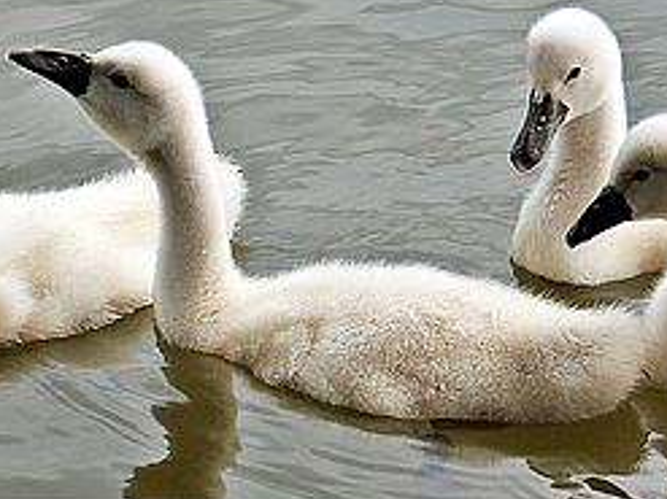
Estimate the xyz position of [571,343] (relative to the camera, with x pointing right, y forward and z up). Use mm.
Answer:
(504, 7307, -201)

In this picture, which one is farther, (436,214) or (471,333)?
(436,214)

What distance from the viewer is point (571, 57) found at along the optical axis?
26.6 feet

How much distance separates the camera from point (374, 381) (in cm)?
746

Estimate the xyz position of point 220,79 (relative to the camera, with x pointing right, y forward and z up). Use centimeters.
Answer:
(-32, 991, 49)

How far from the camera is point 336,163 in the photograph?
9.24 meters

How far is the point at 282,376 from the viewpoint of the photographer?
7.68 meters

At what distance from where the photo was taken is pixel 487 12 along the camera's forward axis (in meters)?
10.3

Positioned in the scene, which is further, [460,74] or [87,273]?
[460,74]

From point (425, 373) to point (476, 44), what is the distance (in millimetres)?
2819

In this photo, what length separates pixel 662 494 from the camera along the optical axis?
7134 mm

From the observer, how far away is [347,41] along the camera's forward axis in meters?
10.1

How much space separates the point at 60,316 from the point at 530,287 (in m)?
1.14

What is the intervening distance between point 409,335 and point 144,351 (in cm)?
87

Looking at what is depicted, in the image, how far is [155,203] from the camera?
851cm

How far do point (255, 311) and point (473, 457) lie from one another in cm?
78

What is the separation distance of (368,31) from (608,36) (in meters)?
2.03

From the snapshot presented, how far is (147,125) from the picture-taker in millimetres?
7765

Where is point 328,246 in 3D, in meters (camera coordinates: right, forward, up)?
(-0.01, 8.69, 0.01)

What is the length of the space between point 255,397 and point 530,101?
3.47 ft

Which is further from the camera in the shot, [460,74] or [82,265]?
[460,74]
